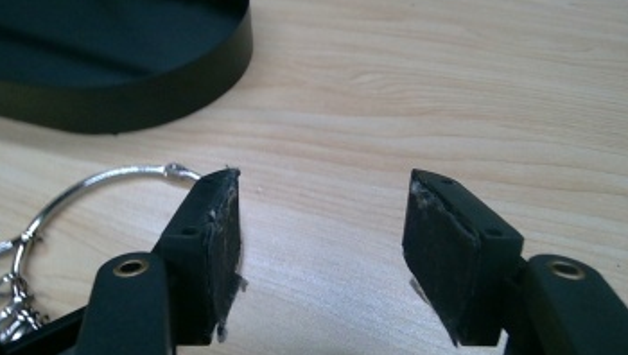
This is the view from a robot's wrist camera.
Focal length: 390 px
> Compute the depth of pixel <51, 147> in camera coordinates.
Maybe 7.4in.
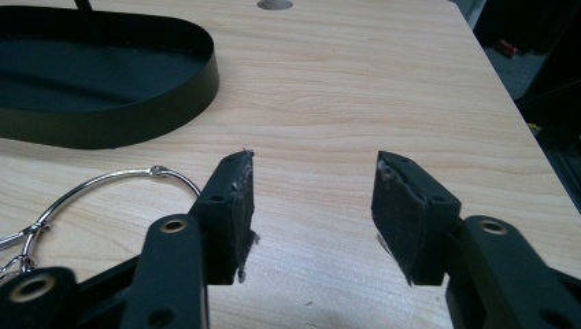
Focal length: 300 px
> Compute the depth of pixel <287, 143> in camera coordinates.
Maybe 8.1in.
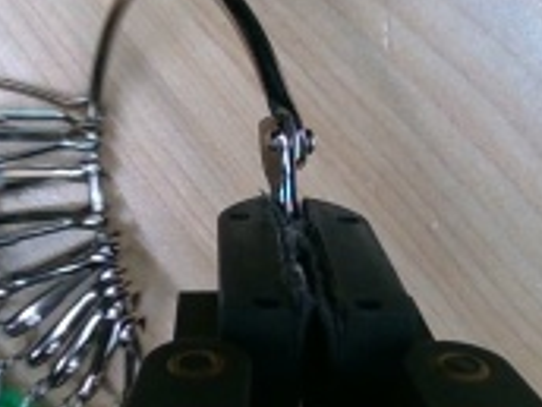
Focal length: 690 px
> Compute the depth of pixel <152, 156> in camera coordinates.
Maybe 6.8in.
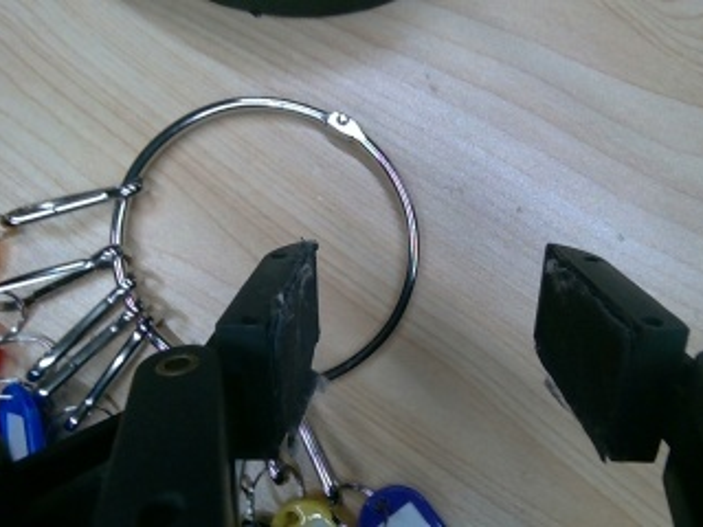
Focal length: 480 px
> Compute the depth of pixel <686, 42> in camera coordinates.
Maybe 5.8in.
